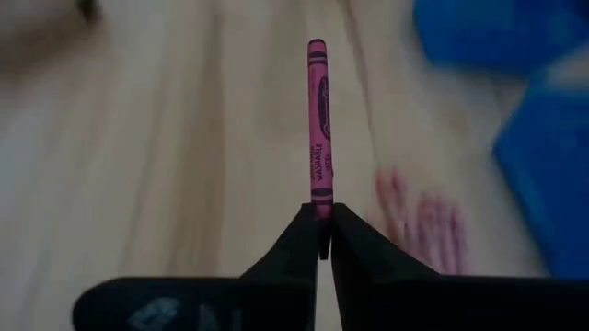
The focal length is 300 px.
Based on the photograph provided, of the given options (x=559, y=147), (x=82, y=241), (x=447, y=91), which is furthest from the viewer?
(x=447, y=91)

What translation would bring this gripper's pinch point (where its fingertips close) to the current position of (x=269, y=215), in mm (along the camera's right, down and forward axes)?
(-28, 11, 82)

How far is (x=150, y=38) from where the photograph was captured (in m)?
0.25

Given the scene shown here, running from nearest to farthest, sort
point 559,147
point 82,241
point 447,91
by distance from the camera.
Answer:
point 82,241
point 559,147
point 447,91

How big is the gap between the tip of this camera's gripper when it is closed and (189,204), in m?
0.11

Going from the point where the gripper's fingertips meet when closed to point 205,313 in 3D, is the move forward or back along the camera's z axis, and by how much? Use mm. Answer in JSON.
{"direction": "back", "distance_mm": 74}

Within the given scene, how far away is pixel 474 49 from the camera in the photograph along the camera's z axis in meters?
0.28

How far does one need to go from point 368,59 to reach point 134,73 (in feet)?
0.67

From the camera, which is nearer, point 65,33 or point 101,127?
point 101,127

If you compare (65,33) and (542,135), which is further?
(65,33)

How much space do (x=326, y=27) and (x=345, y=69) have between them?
0.193 feet

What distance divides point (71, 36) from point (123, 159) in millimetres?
119

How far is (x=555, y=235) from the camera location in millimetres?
199

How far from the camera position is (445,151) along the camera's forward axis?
0.24 meters

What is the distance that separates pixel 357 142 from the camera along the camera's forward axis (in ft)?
0.76

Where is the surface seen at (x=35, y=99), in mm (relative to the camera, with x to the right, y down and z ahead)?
(-180, -47, 204)

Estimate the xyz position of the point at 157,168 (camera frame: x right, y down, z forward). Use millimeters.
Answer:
(-91, 0, 195)

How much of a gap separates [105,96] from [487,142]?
30.8cm

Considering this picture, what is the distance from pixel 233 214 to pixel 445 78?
24.1 centimetres

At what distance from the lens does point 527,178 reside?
0.714 ft

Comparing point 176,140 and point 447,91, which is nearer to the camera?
point 176,140

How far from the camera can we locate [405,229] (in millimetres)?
193

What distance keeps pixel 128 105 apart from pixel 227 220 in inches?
4.51

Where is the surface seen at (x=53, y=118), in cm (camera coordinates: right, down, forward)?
(-16.4, -3.4, 19.9)

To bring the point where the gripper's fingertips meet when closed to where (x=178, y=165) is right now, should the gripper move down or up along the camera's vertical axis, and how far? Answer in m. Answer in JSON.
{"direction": "up", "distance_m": 0.021}

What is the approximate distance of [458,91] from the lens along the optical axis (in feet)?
0.93

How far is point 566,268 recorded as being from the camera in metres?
0.19
